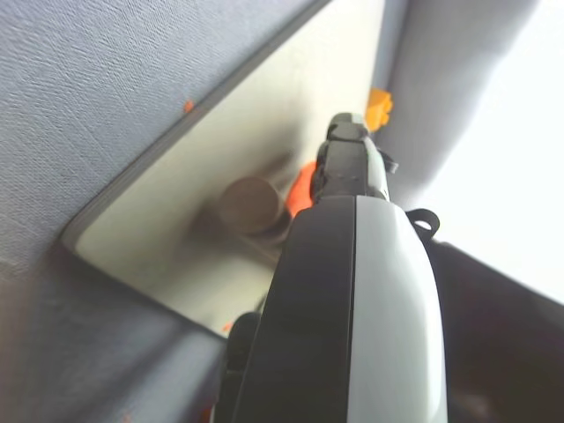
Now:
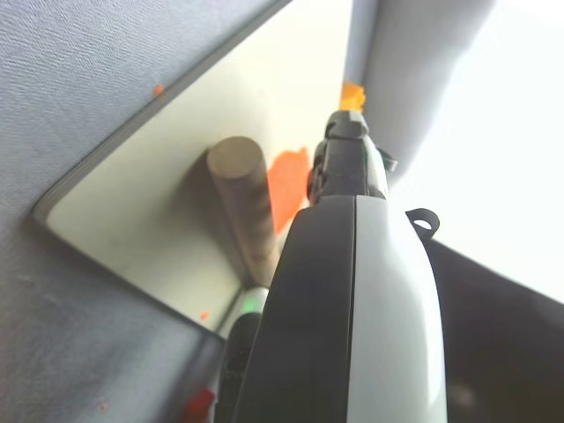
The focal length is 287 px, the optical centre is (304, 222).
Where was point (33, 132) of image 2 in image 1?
[59, 157]
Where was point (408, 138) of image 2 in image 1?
[437, 143]
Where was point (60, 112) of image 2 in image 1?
[87, 134]
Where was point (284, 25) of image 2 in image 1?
[316, 31]
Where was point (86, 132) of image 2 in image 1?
[114, 153]
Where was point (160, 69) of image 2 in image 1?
[190, 84]
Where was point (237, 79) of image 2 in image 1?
[268, 91]
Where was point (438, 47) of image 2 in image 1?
[474, 48]
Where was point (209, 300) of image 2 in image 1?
[232, 312]
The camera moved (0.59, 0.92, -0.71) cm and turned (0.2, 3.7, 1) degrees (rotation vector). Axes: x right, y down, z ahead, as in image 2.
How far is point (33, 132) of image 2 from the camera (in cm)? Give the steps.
Match in image 1: (59, 157)
Lens distortion: too large to triangulate
Estimated depth ≈ 7.5 cm
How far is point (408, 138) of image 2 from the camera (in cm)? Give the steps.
Match in image 1: (437, 143)
Lens distortion: small
Without the rotation = (437, 143) rotated by (-0.2, -3.7, -1) degrees = (414, 144)
Shift in x = 414 - 408 = 6 px, too small to triangulate
Estimated depth ≈ 38.0 cm
